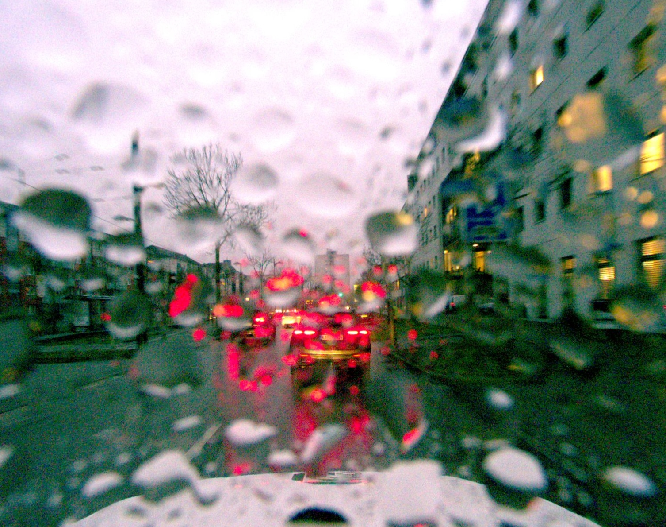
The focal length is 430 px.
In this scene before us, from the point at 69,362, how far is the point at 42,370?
4.05 feet

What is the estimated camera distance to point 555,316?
70.7ft

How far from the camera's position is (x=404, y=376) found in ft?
29.8

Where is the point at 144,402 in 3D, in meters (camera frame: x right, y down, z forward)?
(-3.27, 2.37, 7.12)

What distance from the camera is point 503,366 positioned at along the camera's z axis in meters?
9.27

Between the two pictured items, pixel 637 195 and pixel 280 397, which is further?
pixel 637 195

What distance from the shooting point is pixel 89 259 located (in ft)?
233

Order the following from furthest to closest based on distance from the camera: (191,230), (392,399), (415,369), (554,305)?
1. (191,230)
2. (554,305)
3. (415,369)
4. (392,399)

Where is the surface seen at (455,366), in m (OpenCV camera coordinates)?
(2.79, 2.34, 9.67)

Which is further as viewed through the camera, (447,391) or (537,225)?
(537,225)

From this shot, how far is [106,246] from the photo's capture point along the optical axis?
77.6 metres

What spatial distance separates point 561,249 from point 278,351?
17.3 m

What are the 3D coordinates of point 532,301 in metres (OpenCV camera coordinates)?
(11.16, 2.17, 24.37)

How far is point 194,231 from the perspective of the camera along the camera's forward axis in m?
28.8

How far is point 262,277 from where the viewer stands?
40479mm

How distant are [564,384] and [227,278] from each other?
2480 inches

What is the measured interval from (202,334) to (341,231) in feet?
145

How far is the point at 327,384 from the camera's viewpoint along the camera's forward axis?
28.6 feet

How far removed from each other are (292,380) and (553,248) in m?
18.0

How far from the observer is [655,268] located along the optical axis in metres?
15.4

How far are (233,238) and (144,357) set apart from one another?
15.1 meters

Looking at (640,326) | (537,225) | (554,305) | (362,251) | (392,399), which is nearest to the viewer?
(392,399)

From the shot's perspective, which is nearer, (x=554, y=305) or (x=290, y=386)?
(x=290, y=386)
